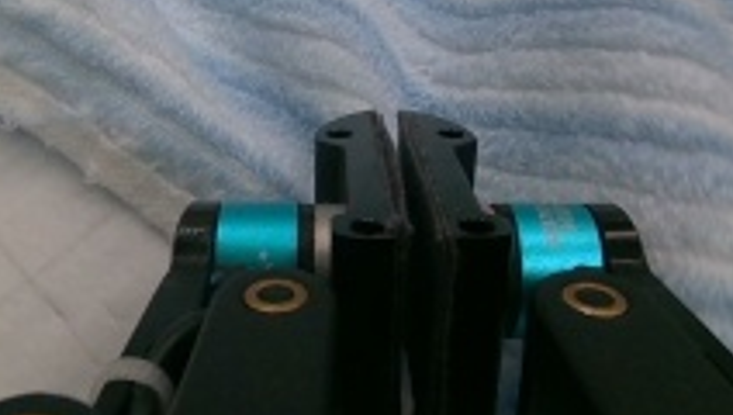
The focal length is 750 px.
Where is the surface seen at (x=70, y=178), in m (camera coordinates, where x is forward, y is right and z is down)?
(0.114, -0.046, -0.005)

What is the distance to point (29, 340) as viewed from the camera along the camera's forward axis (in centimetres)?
10.3

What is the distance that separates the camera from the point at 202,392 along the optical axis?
5.9cm

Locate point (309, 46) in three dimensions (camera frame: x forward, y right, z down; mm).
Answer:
(109, -9, -24)

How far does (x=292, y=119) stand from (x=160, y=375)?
49 mm

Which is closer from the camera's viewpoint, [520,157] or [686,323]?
[686,323]

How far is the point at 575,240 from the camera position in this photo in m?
0.08

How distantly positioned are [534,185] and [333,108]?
0.03 meters

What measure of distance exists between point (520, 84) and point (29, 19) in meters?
0.07

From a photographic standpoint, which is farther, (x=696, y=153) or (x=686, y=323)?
(x=696, y=153)

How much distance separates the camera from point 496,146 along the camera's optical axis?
11.3 cm

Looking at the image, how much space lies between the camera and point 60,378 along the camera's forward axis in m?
0.10

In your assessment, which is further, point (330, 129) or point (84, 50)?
point (84, 50)

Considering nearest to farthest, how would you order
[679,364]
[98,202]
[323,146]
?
1. [679,364]
2. [323,146]
3. [98,202]

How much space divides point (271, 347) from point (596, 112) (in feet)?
0.24

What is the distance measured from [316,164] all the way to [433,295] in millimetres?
24

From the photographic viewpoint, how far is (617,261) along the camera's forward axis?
0.08 m

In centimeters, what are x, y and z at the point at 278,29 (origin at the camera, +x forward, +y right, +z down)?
(11.0, -1.3, -2.7)

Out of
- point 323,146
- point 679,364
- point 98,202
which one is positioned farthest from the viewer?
point 98,202

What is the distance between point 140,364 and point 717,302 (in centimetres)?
7.3

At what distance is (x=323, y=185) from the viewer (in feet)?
0.31

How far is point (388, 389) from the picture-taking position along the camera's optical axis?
82 mm

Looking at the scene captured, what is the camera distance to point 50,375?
10.2 centimetres
